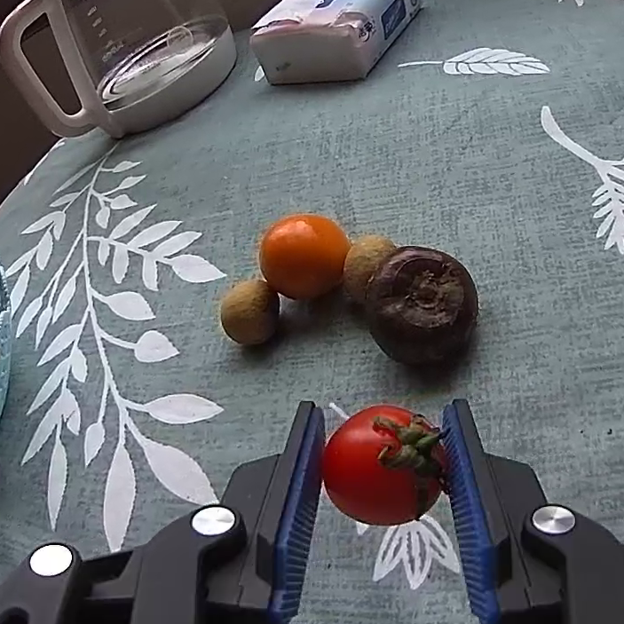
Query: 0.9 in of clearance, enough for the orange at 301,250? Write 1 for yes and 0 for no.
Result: 0
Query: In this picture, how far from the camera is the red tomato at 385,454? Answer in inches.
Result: About 4.3 in.
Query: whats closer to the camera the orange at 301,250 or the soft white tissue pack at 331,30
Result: The orange sits closer.
